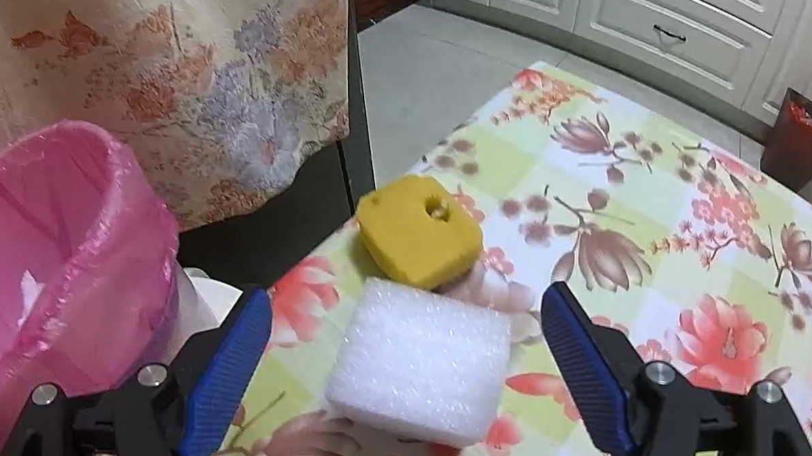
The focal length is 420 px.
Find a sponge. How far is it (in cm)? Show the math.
Location: (417, 233)
Opposite edges: (375, 261), (459, 204)
Span in pixels = √((459 - 375)² + (261 - 204)²) = 102 px
Actual span ≈ 5.6 cm
Depth = focal length · actual span / span in pixels = 420 · 5.6 / 102 = 23.1 cm
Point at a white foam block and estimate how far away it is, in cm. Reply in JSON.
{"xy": [421, 362], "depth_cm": 13.9}
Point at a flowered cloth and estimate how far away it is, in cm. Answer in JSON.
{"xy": [723, 276], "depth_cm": 21.9}
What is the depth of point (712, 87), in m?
1.20
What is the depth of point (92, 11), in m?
0.24
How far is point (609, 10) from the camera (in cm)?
131.1
